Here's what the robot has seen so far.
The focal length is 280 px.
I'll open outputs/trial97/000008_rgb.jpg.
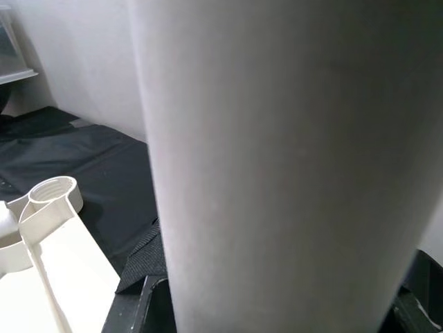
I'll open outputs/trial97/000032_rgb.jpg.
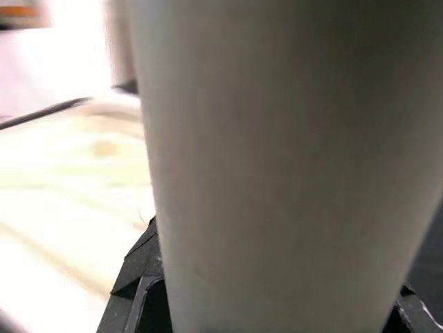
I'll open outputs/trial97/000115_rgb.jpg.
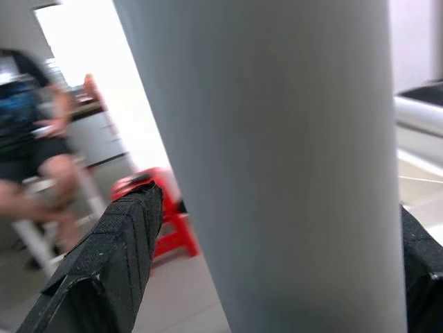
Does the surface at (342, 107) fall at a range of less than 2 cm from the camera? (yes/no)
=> no
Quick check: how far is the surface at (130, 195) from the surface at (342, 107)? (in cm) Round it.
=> Somewhere around 7 cm.
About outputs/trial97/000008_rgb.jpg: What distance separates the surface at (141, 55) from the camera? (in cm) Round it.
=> 4 cm, roughly.
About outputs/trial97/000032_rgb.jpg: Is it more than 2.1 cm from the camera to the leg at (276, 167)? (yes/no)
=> yes
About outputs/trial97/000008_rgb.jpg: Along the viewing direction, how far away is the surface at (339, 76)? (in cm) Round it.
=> Around 4 cm.
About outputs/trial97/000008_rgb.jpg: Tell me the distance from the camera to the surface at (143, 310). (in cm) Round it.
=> 6 cm.
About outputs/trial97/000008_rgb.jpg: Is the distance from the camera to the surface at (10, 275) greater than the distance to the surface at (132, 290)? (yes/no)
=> yes
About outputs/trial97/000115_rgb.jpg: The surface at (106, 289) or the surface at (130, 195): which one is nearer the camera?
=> Pretty sure it's the surface at (106, 289).
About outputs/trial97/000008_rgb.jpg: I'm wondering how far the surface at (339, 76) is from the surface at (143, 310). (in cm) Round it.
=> Best guess: 6 cm.
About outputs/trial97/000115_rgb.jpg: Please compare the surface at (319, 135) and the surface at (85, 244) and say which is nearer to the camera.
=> The surface at (319, 135) is in front.
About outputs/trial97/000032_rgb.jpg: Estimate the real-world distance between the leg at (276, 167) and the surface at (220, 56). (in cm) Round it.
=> roughly 2 cm
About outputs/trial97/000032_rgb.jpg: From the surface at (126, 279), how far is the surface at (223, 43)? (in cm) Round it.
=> Approximately 5 cm.
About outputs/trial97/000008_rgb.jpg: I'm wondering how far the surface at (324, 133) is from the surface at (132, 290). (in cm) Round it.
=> Just about 5 cm.
